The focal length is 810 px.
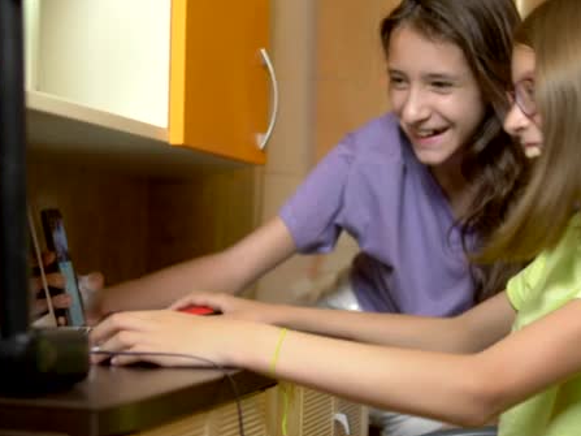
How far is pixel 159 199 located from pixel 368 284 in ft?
1.56

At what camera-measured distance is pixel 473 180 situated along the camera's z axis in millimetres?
1325

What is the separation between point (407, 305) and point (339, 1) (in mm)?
777

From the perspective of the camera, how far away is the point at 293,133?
1736 millimetres

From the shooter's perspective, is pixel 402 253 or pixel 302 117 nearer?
pixel 402 253

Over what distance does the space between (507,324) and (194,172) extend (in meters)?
0.69

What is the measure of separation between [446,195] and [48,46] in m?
0.67

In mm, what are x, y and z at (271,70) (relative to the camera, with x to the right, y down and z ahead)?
(-31, -238, 1311)

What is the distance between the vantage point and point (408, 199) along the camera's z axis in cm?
136

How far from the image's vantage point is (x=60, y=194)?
1305 millimetres

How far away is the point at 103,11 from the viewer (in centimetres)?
110

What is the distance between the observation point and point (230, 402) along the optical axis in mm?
690

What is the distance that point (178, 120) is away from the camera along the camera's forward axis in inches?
41.2

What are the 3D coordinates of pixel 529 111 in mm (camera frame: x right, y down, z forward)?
(255, -114, 854)

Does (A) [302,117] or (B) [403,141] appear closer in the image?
(B) [403,141]

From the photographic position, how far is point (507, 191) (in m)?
1.27

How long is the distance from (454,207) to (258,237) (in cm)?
34

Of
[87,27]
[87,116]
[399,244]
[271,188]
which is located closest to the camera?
[87,116]

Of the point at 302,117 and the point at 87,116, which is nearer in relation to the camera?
the point at 87,116

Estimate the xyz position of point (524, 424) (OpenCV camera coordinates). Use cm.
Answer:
(25, 22, 86)

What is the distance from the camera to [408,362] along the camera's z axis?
0.70m

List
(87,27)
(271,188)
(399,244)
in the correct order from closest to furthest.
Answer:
(87,27)
(399,244)
(271,188)

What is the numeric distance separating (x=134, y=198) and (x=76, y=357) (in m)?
1.02
